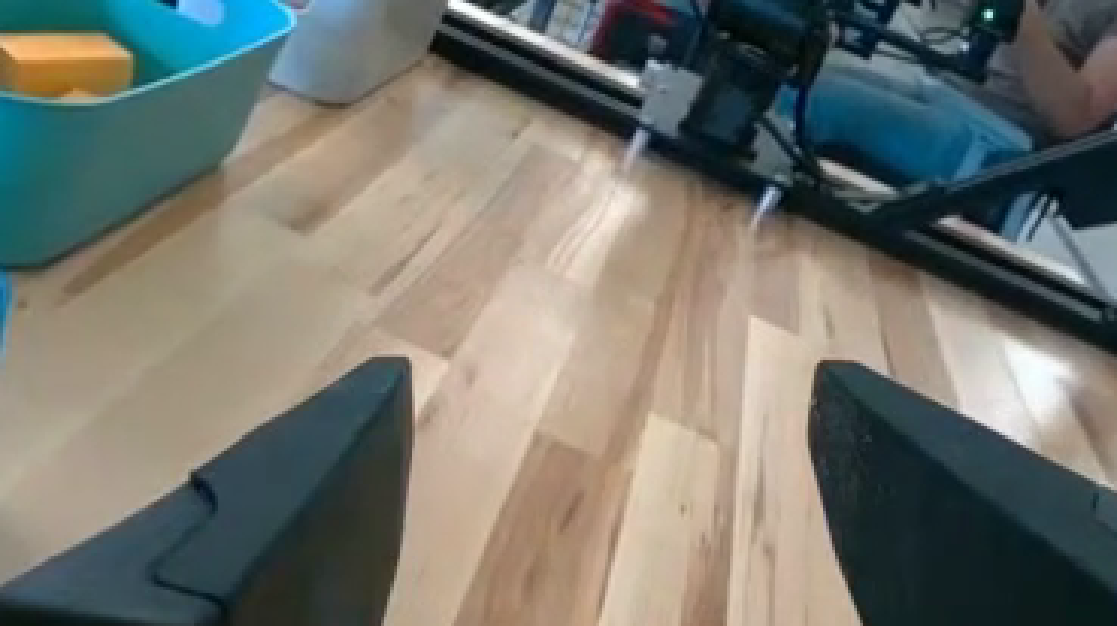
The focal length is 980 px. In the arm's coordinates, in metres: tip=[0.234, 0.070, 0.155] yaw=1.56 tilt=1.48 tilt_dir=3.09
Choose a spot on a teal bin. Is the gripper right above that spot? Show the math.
Teal bin: pixel (4, 173)
Where the gripper would land: below the picture
Gap right in the picture ≈ -0.161 m
Gap up in the picture ≈ 0.218 m
Picture right, in the arm's axes = (cos(yaw), sin(yaw)) = (cos(1.56), sin(1.56)) = (0.011, 1.000)
Picture up, in the arm's axes = (-sin(yaw), cos(yaw)) = (-1.000, 0.011)
Move = gap right × picture right + gap up × picture up = -0.161 × (0.011, 1.000) + 0.218 × (-1.000, 0.011) = (-0.220, -0.159) m
Goal = tip + move = (0.234, 0.070) + (-0.220, -0.159) = (0.014, -0.089) m
Length of the move = √((-0.220)² + (-0.159)²) = 0.271 m
Lined up (within 0.02 m)? 0.271 ≥ 0.02, so no
